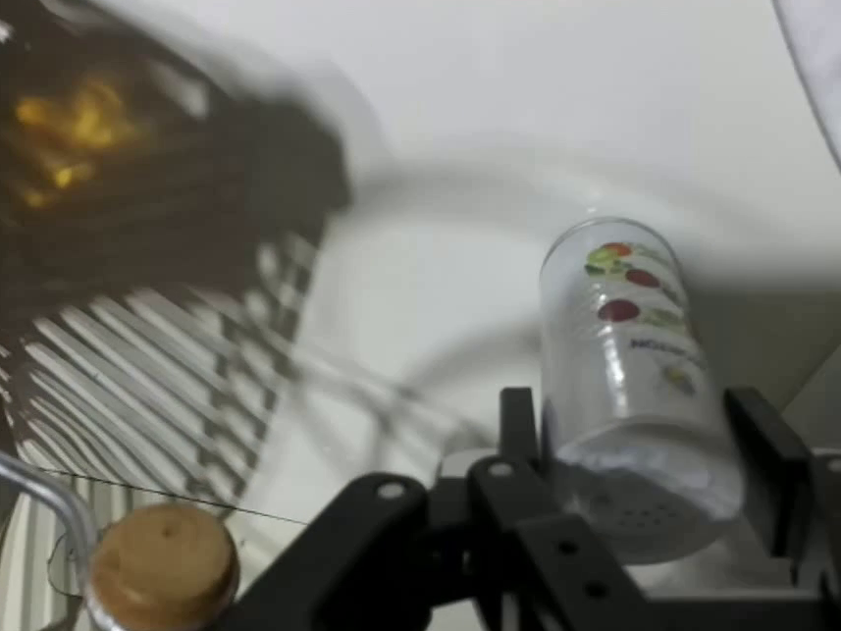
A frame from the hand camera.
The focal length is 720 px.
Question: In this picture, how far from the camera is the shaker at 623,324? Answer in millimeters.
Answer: 162mm from the camera.

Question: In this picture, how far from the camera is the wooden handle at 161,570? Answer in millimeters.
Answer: 107mm from the camera.

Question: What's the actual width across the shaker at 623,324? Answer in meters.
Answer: Probably around 0.037m.

